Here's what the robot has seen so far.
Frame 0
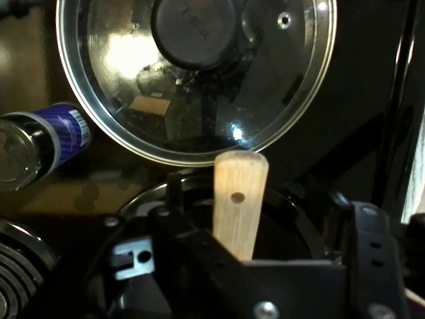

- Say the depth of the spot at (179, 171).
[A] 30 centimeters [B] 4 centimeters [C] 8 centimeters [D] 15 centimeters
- A
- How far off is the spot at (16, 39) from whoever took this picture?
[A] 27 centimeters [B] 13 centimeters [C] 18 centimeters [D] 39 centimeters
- A
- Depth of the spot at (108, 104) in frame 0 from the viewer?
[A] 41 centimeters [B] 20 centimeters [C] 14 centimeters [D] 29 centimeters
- D
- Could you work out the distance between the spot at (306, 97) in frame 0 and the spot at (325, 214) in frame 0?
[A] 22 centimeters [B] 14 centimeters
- B
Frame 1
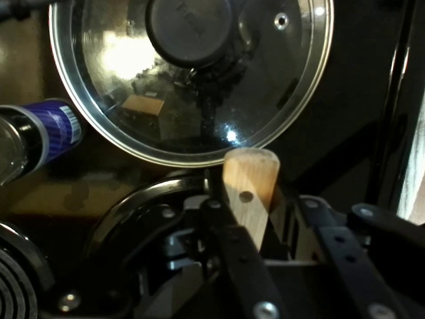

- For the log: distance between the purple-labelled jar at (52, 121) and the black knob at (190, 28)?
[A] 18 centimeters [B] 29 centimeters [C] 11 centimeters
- C
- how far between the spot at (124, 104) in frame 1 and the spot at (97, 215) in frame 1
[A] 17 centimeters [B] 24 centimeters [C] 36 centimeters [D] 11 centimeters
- D
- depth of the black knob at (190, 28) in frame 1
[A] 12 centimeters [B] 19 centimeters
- B
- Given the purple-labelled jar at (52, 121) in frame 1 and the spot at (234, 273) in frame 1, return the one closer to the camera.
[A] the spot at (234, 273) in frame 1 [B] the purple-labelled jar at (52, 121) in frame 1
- A
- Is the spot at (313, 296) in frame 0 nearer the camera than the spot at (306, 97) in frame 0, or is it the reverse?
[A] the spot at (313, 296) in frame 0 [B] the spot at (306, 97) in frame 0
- A
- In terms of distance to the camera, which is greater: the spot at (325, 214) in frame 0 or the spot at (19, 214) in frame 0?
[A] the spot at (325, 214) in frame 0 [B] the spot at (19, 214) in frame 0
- B
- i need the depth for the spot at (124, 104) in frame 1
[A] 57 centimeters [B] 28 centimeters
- B
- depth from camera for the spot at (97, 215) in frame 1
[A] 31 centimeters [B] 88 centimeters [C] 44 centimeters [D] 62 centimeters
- A
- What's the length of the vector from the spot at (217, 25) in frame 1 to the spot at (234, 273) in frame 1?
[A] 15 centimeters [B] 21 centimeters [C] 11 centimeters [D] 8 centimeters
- A
